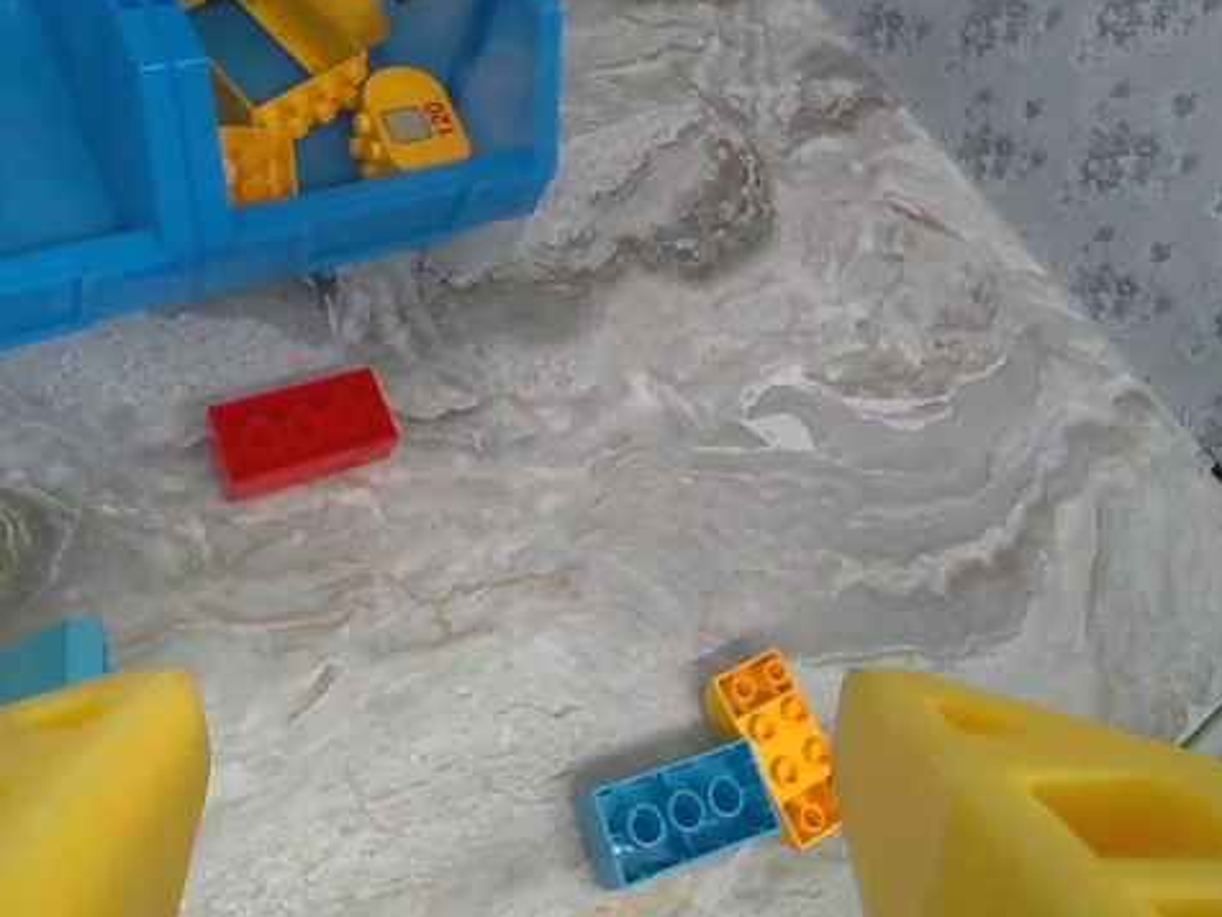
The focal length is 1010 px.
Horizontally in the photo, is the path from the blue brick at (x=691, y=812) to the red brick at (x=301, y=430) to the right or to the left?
left
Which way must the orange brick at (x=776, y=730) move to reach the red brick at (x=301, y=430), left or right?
left
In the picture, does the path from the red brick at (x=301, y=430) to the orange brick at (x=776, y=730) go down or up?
down
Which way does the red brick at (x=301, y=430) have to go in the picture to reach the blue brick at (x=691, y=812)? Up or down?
down
